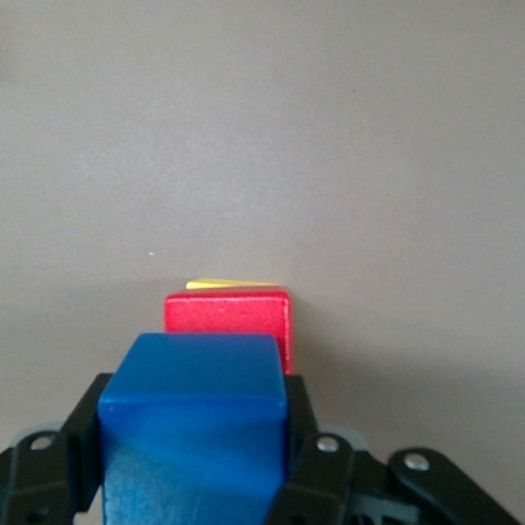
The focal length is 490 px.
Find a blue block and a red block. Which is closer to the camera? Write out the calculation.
Blue block: pixel (196, 404), depth ~ 13.5 cm
Red block: pixel (226, 314), depth ~ 19.7 cm
Compare the depths: 13.5 < 19.7
Closer to the camera: blue block
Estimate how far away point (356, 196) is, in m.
0.29
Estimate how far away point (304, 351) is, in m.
0.28
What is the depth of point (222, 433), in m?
0.14
